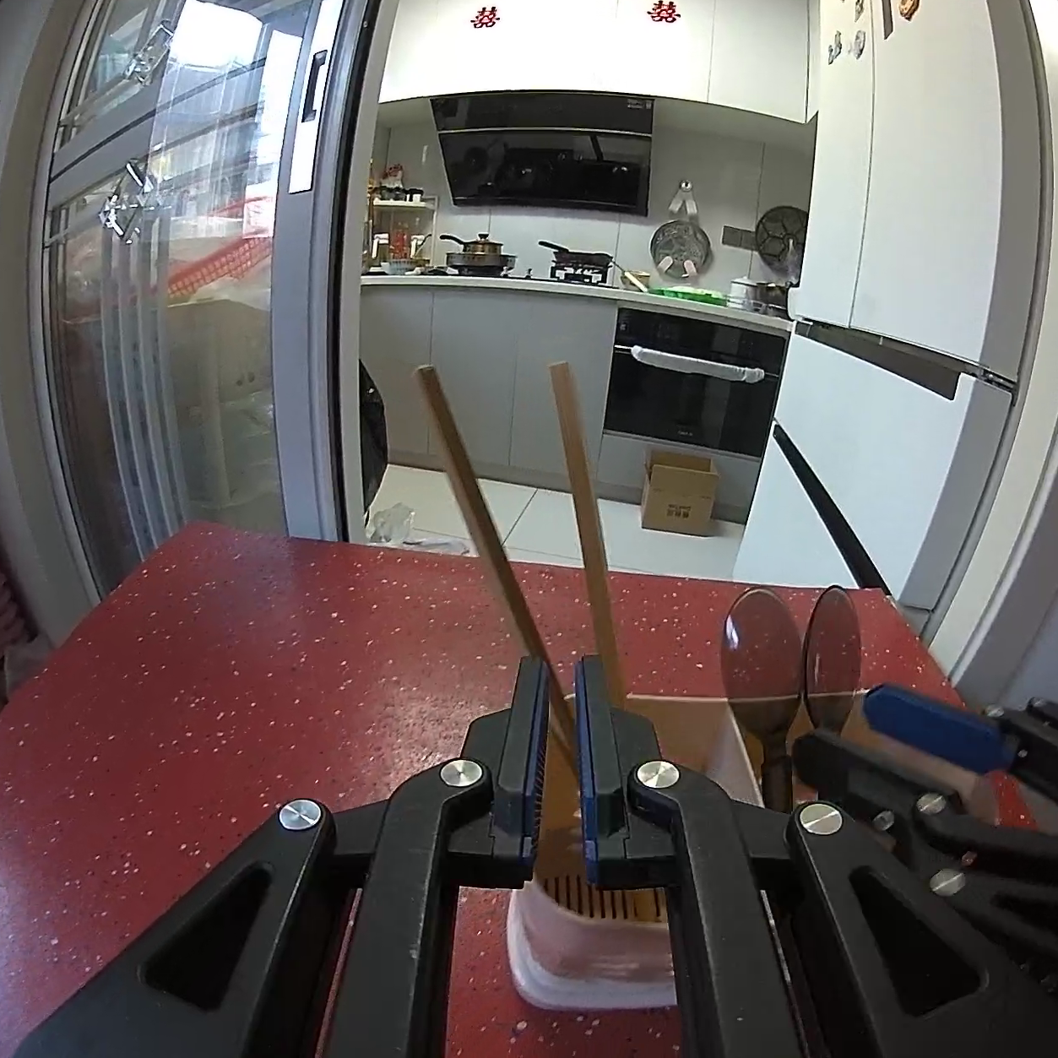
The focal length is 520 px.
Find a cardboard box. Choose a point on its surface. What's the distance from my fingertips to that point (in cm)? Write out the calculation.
Where the fingertips would meet: at (562, 673), depth ≈ 13.1 cm
Cardboard box: at (677, 492), depth ≈ 173.9 cm
Forward = object depth − fingertip depth = 173.9 − 13.1 = 160.8 cm
Right of the fingertips ≈ 38.6 cm
Down from the fingertips ≈ -18.7 cm
Total distance = √(forward² + right² + down²) = √(160.8² + 38.6² + (-18.7)²) = 166.4 cm
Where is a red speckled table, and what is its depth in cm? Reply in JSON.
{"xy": [221, 653], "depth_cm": 31.7}
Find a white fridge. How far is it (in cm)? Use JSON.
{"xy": [897, 298], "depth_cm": 56.9}
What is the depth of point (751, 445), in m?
1.787
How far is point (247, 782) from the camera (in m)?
0.232
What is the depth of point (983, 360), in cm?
37.3
